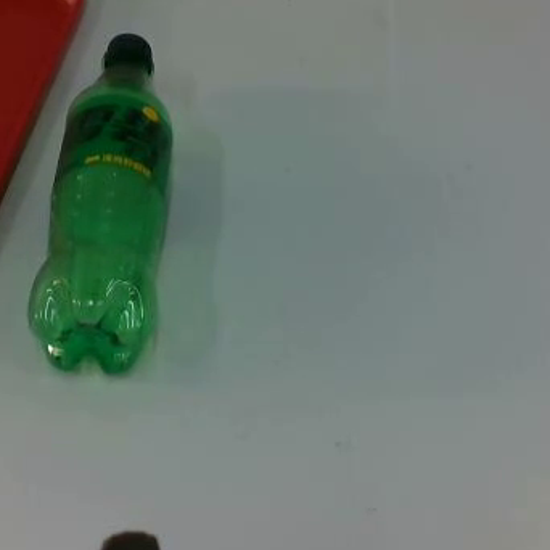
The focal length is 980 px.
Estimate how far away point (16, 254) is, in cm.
54.4
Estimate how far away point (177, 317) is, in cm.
51.4
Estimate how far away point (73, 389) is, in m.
0.48
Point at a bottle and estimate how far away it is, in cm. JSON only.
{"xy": [94, 293], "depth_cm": 46.2}
